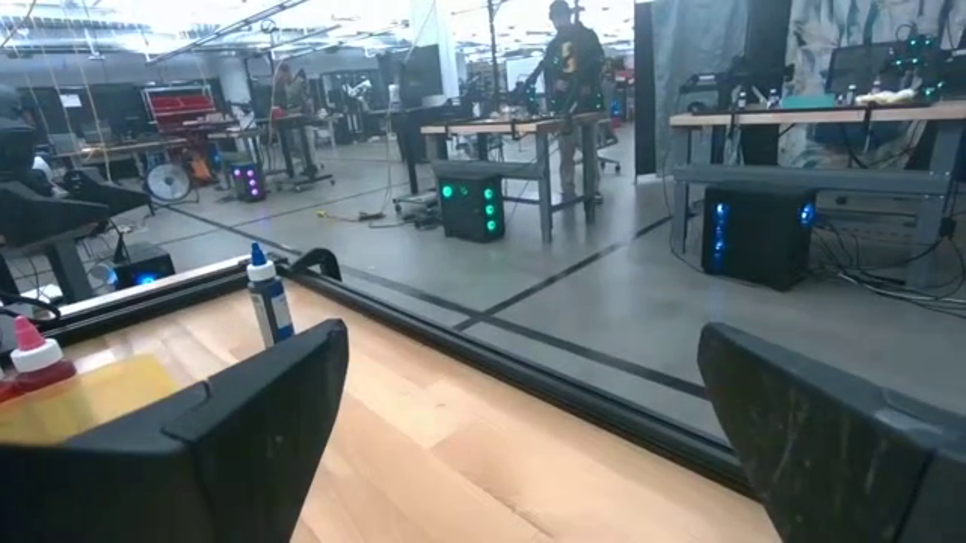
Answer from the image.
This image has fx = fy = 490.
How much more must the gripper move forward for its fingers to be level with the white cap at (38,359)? 230 mm.
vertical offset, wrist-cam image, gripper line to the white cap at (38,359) Down by 140 mm.
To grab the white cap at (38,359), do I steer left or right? Left.
